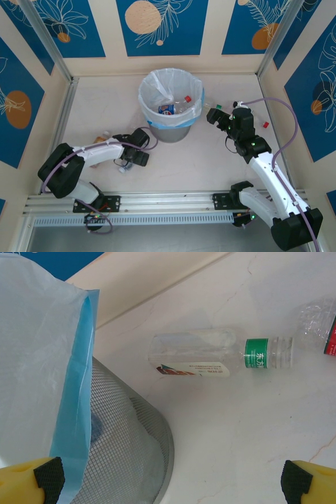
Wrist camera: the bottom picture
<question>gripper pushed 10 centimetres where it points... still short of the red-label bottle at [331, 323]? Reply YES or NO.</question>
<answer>YES</answer>
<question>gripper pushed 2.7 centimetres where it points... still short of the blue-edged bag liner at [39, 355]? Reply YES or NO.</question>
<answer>YES</answer>
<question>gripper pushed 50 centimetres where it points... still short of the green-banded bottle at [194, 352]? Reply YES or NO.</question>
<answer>NO</answer>
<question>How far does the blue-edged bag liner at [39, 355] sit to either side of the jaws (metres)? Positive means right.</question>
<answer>-0.085</answer>
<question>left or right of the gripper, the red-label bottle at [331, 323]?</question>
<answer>right</answer>
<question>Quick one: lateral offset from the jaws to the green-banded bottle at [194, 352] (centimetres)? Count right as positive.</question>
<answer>3.2</answer>
